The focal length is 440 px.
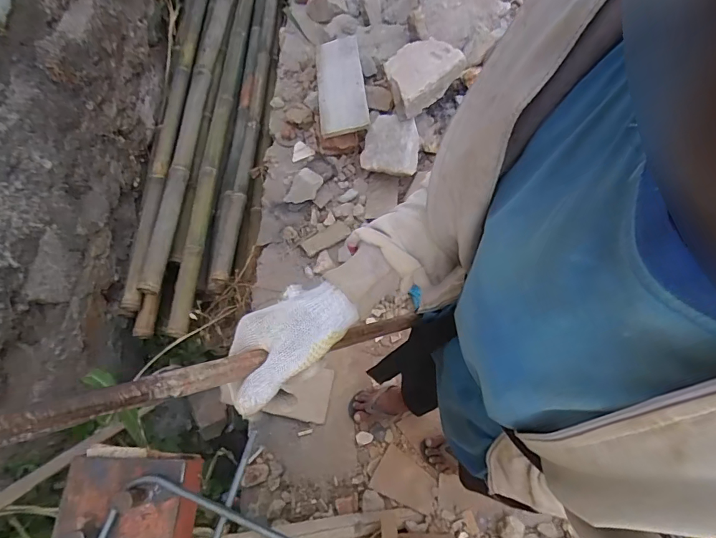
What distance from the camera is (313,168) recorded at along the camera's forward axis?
5.238 feet

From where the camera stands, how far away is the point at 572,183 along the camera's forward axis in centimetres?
21.9

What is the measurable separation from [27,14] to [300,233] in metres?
1.043

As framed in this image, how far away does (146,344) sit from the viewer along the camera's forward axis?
1.804 metres

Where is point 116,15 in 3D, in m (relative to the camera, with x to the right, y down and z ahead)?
(-0.879, -0.921, 1.585)

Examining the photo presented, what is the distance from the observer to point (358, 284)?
40.7 cm

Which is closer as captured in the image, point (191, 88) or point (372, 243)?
point (372, 243)

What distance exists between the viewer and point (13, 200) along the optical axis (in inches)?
48.28

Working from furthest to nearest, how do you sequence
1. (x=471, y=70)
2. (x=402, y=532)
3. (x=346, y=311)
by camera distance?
(x=471, y=70) → (x=402, y=532) → (x=346, y=311)

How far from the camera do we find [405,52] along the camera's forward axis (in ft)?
4.877

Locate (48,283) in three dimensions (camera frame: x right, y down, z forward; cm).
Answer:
(-93.5, 4.2, 131.6)

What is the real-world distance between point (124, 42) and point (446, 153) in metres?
1.797

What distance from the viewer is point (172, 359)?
5.411ft

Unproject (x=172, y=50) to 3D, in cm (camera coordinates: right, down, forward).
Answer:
(-79.2, -92.8, 185.9)

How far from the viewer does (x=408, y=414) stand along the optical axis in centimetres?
134.0

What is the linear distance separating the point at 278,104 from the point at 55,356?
118.2cm

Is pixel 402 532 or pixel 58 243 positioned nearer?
pixel 402 532

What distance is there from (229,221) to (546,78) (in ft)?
5.160

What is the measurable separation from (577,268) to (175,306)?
157.5 centimetres

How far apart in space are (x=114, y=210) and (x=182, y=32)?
87.3cm

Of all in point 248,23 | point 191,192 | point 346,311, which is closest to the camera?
point 346,311

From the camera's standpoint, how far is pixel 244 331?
0.394 metres
